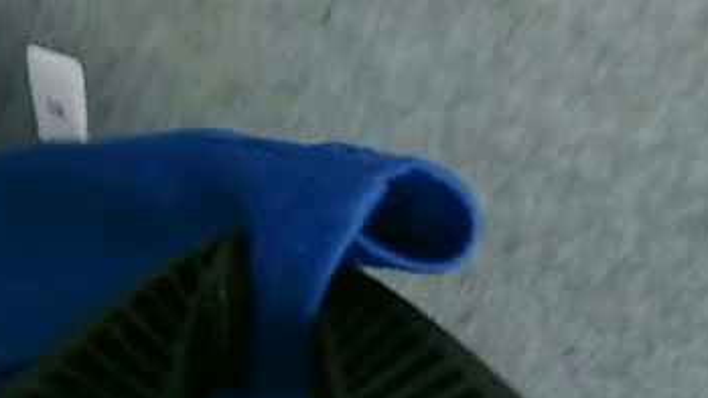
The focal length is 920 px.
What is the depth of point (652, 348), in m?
0.334
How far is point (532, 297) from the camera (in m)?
0.344
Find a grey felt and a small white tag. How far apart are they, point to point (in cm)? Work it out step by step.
Grey felt: at (686, 137), depth ≈ 37.0 cm
Small white tag: at (55, 96), depth ≈ 39.1 cm
Gap across the image ≈ 26.1 cm
Depth gap = 39.1 − 37.0 = 2.1 cm
Distance = √(gap across the image² + depth gap²) = √(26.1² + 2.1²) = 26.2 cm
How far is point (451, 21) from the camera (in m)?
0.398
